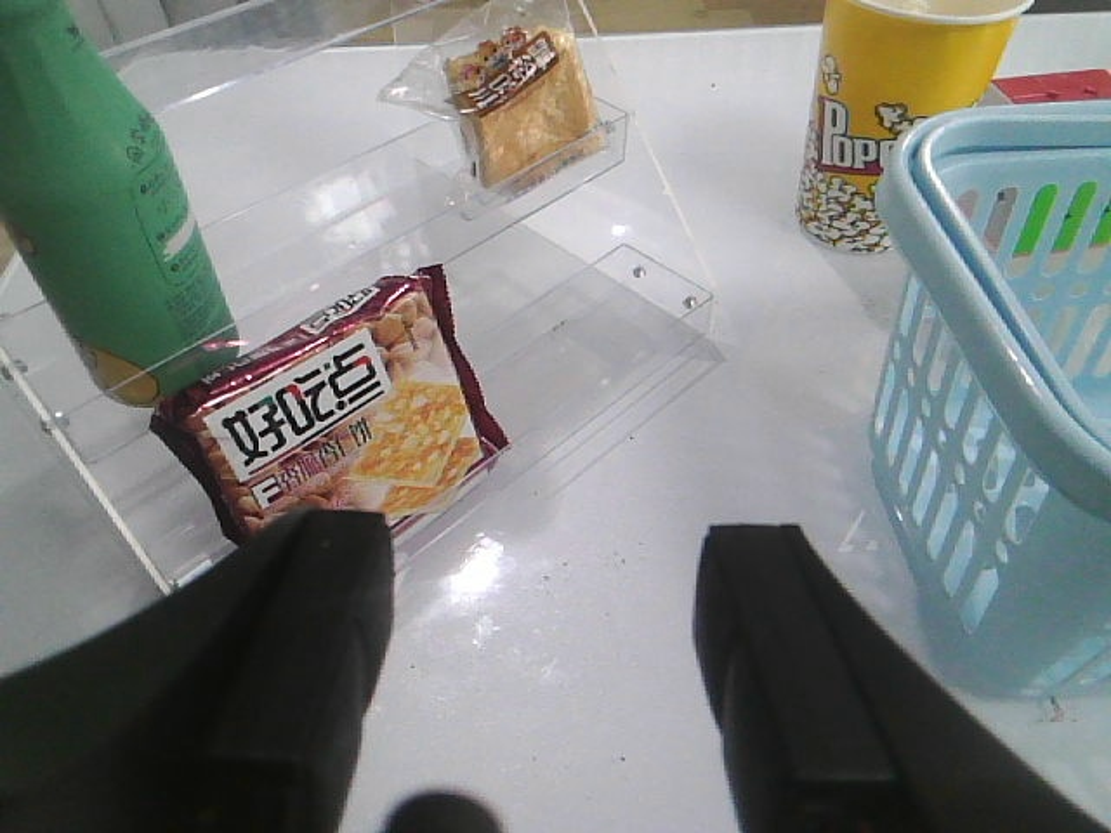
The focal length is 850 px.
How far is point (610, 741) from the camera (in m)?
0.38
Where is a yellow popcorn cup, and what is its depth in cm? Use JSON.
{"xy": [900, 61], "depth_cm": 49.9}
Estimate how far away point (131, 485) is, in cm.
48.2
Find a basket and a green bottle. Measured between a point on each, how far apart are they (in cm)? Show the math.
Basket: at (993, 400), depth ≈ 28.5 cm
Green bottle: at (94, 203), depth ≈ 31.1 cm
Difference in the image plane ≈ 32.1 cm
Depth difference = 31.1 - 28.5 = 2.6 cm
Straight-line distance = sqrt(difference in the image plane^2 + depth difference^2) = sqrt(32.1^2 + 2.6^2) = 32.2 cm
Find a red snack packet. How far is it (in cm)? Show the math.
Location: (356, 412)
Edges: (214, 506), (465, 361)
Size in the image = sqrt((465 - 214)^2 + (506 - 361)^2) = 290 px
Actual size ≈ 13.6 cm
Depth = focal length * actual size / size in the image = 850 * 13.6 / 290 = 39.9 cm
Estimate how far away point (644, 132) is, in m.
0.73
